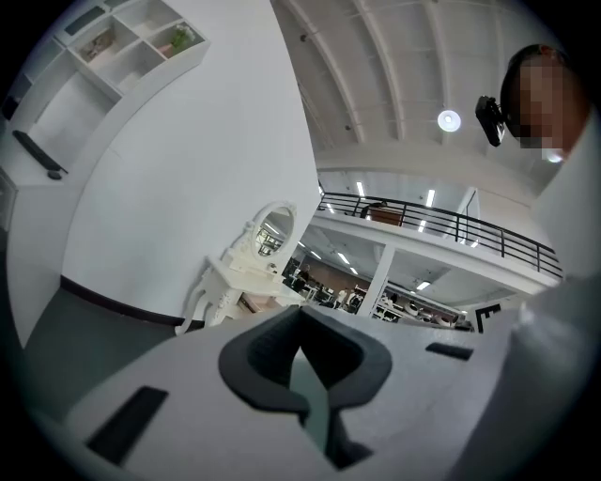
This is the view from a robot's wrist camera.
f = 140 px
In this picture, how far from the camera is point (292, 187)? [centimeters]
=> 151.6
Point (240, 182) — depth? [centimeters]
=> 106.1
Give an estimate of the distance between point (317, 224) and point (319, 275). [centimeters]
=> 377.9
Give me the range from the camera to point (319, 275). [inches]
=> 280.4
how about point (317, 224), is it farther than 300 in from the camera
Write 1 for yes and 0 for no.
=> 0
